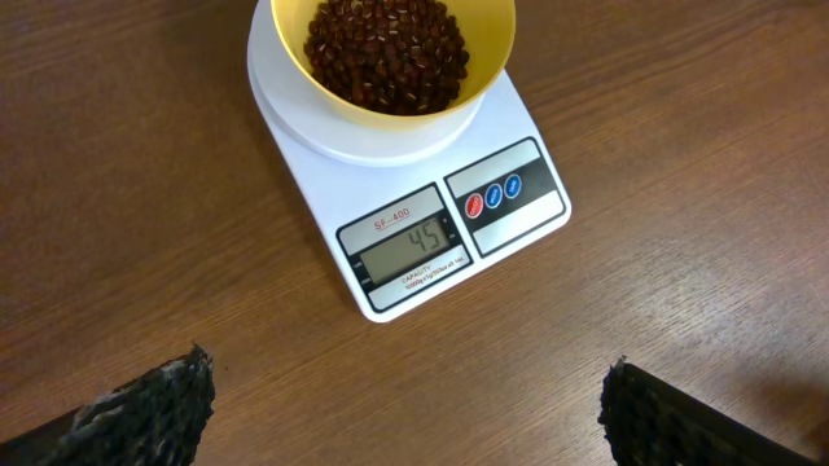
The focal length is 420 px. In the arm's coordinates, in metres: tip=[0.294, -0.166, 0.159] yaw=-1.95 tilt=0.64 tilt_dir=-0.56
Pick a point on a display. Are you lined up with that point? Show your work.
Display: at (421, 241)
Spot straight below the gripper: (375, 335)
Offset right in the image ~ 0.026 m
Offset up in the image ~ 0.057 m
Image right, in the arm's axes = (cos(yaw), sin(yaw)) = (cos(-1.95), sin(-1.95)) = (-0.370, -0.929)
Image up, in the arm's axes = (-sin(yaw), cos(yaw)) = (0.929, -0.370)
Move = offset right * image right + offset up * image up = 0.026 * (-0.370, -0.929) + 0.057 * (0.929, -0.370) = (0.043, -0.045) m
New position = tip + move = (0.294, -0.166) + (0.043, -0.045) = (0.337, -0.211) m
Length of the move = sqrt(0.043**2 + (-0.045)**2) = 0.062 m
Lined up (within 0.02 m)? 0.062 >= 0.02, so no
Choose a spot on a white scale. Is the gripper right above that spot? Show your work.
White scale: at (435, 196)
Spot straight below the gripper: (375, 335)
Offset right in the image ~ 0.034 m
Offset up in the image ~ 0.085 m
Image right, in the arm's axes = (cos(yaw), sin(yaw)) = (cos(-1.95), sin(-1.95)) = (-0.370, -0.929)
Image up, in the arm's axes = (-sin(yaw), cos(yaw)) = (0.929, -0.370)
Move = offset right * image right + offset up * image up = 0.034 * (-0.370, -0.929) + 0.085 * (0.929, -0.370) = (0.066, -0.063) m
New position = tip + move = (0.294, -0.166) + (0.066, -0.063) = (0.360, -0.229) m
Length of the move = sqrt(0.066**2 + (-0.063)**2) = 0.091 m
Lined up (within 0.02 m)? 0.091 >= 0.02, so no
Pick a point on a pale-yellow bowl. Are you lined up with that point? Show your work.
Pale-yellow bowl: at (494, 38)
Spot straight below the gripper: (375, 335)
Offset right in the image ~ 0.057 m
Offset up in the image ~ 0.160 m
Image right, in the arm's axes = (cos(yaw), sin(yaw)) = (cos(-1.95), sin(-1.95)) = (-0.370, -0.929)
Image up, in the arm's axes = (-sin(yaw), cos(yaw)) = (0.929, -0.370)
Move = offset right * image right + offset up * image up = 0.057 * (-0.370, -0.929) + 0.160 * (0.929, -0.370) = (0.128, -0.112) m
New position = tip + move = (0.294, -0.166) + (0.128, -0.112) = (0.422, -0.278) m
Length of the move = sqrt(0.128**2 + (-0.112)**2) = 0.170 m
Lined up (within 0.02 m)? 0.170 >= 0.02, so no
